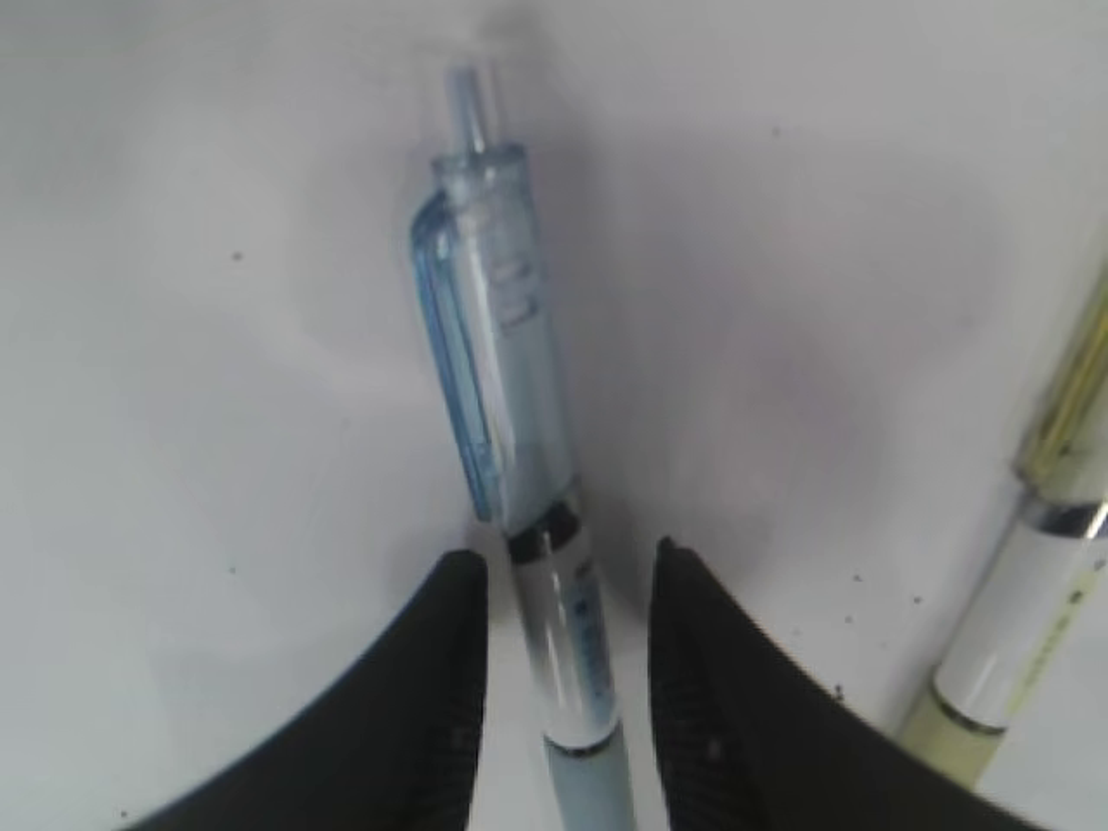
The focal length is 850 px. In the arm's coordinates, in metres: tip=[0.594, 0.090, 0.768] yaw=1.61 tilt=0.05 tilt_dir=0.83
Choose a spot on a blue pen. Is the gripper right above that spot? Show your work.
Blue pen: at (521, 521)
Spot straight below the gripper: (571, 609)
Error right in the image ≈ -0.006 m
Error up in the image ≈ 0.016 m
Image right, in the arm's axes = (cos(yaw), sin(yaw)) = (cos(1.61), sin(1.61)) = (-0.039, 0.999)
Image up, in the arm's axes = (-sin(yaw), cos(yaw)) = (-0.999, -0.039)
Move = error right · image right + error up · image up = -0.006 · (-0.039, 0.999) + 0.016 · (-0.999, -0.039) = (-0.016, -0.007) m
New position = tip + move = (0.594, 0.090) + (-0.016, -0.007) = (0.578, 0.083) m
Distance to move = √((-0.016)² + (-0.007)²) = 0.017 m
Lined up (within 0.02 m)? 0.017 < 0.02, so yes
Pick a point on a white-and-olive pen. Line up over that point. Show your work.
White-and-olive pen: at (1039, 573)
Spot straight below the gripper: (571, 609)
Error right in the image ≈ 0.063 m
Error up in the image ≈ 0.008 m
Image right, in the arm's axes = (cos(yaw), sin(yaw)) = (cos(1.61), sin(1.61)) = (-0.039, 0.999)
Image up, in the arm's axes = (-sin(yaw), cos(yaw)) = (-0.999, -0.039)
Move = error right · image right + error up · image up = 0.063 · (-0.039, 0.999) + 0.008 · (-0.999, -0.039) = (-0.010, 0.063) m
New position = tip + move = (0.594, 0.090) + (-0.010, 0.063) = (0.584, 0.153) m
Distance to move = √((-0.010)² + 0.063²) = 0.064 m
Lined up before moving (within 0.02 m)? 0.064 ≥ 0.02, so no
